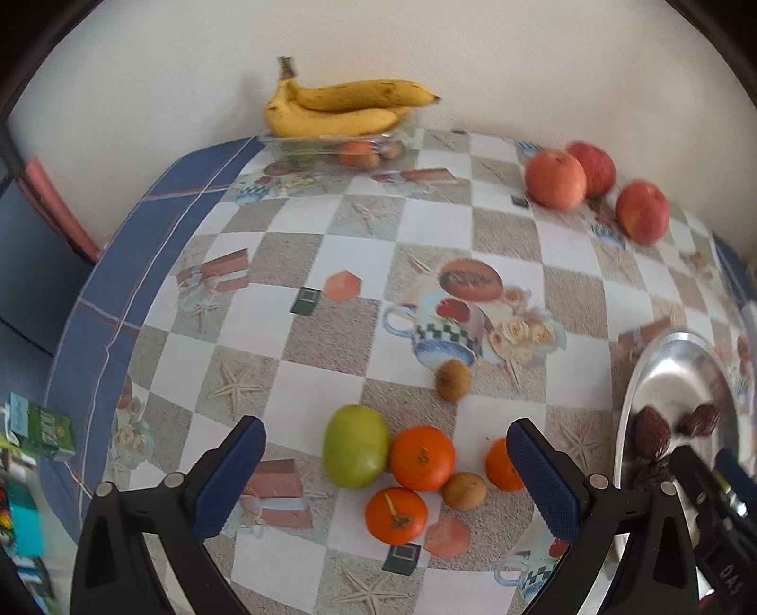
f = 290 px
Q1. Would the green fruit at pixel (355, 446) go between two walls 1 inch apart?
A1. no

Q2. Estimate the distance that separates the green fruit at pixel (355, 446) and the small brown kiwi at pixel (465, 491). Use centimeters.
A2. approximately 6.9 centimeters

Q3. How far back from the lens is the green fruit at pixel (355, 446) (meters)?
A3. approximately 0.149 meters

